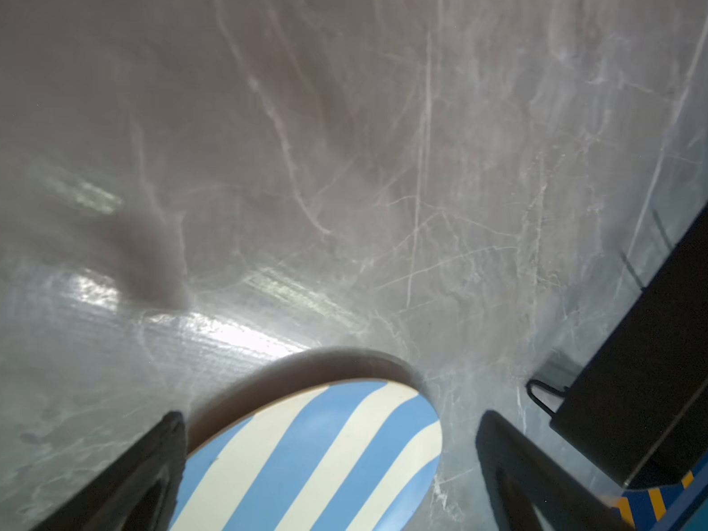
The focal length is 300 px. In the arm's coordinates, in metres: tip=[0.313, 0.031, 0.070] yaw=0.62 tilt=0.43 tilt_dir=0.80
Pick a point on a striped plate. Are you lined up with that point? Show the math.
Striped plate: pixel (328, 462)
Where the gripper would land: (288, 329)
Offset right in the picture ≈ 0.018 m
Offset up in the picture ≈ -0.094 m
Picture right, in the arm's axes = (cos(yaw), sin(yaw)) = (cos(0.62), sin(0.62)) = (0.814, 0.581)
Picture up, in the arm's axes = (-sin(yaw), cos(yaw)) = (-0.581, 0.814)
Move = offset right × picture right + offset up × picture up = 0.018 × (0.814, 0.581) + (-0.094) × (-0.581, 0.814) = (0.069, -0.066) m
Target = tip + move = (0.313, 0.031) + (0.069, -0.066) = (0.382, -0.035) m
Length of the move = √(0.069² + (-0.066)²) = 0.095 m
Lined up (within 0.02 m)? 0.095 ≥ 0.02, so no
